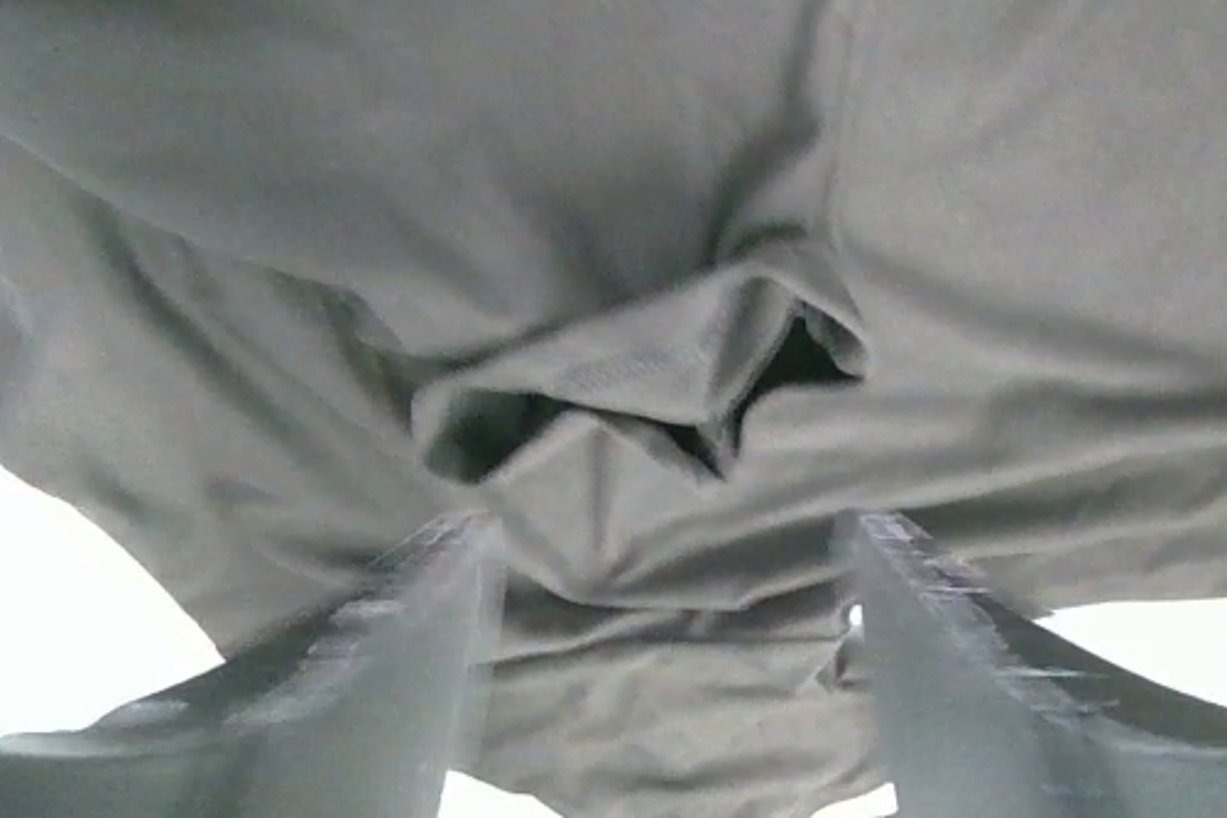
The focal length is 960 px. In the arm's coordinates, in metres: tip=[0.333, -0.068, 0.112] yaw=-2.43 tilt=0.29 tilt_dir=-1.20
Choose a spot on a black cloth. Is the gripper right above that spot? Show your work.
Black cloth: at (660, 194)
Spot straight below the gripper: (629, 263)
Gap right in the image ≈ 0.007 m
Gap up in the image ≈ 0.016 m
Image right, in the arm's axes = (cos(yaw), sin(yaw)) = (cos(-2.43), sin(-2.43)) = (-0.757, -0.653)
Image up, in the arm's axes = (-sin(yaw), cos(yaw)) = (0.653, -0.757)
Move = gap right × image right + gap up × image up = 0.007 × (-0.757, -0.653) + 0.016 × (0.653, -0.757) = (0.005, -0.017) m
Goal = tip + move = (0.333, -0.068) + (0.005, -0.017) = (0.338, -0.085) m
Length of the move = √(0.005² + (-0.017)²) = 0.018 m
Lined up (within 0.02 m)? 0.018 < 0.02, so yes
